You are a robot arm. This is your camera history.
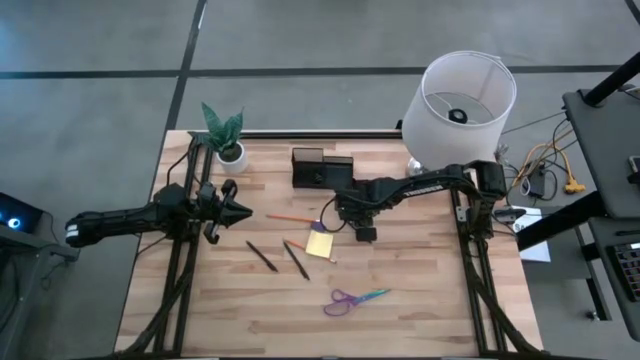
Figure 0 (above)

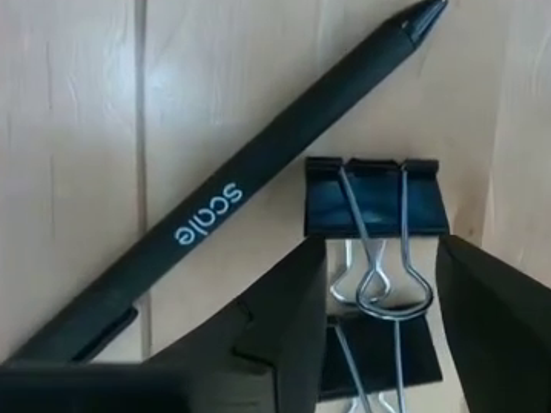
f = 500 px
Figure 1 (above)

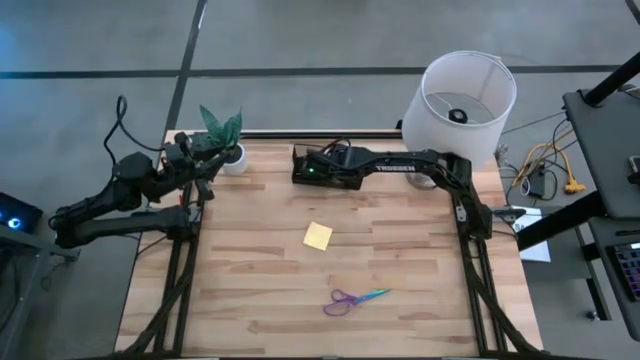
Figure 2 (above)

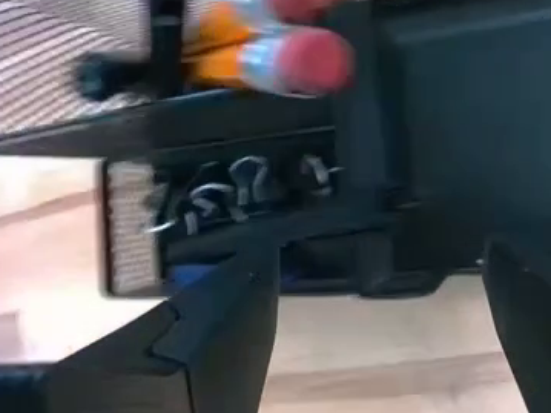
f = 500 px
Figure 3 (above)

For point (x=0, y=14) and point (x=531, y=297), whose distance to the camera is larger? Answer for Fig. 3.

point (x=0, y=14)

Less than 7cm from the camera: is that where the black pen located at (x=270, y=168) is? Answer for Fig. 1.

nope

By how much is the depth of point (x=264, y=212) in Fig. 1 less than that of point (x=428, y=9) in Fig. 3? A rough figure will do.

5cm

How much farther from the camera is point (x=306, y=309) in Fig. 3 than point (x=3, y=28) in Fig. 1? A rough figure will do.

10cm

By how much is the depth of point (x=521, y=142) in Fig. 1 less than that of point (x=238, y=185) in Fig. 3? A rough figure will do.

7cm

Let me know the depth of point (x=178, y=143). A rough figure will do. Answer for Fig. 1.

12cm

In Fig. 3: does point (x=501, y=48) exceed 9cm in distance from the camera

yep

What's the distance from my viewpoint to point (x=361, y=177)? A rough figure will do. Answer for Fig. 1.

11cm

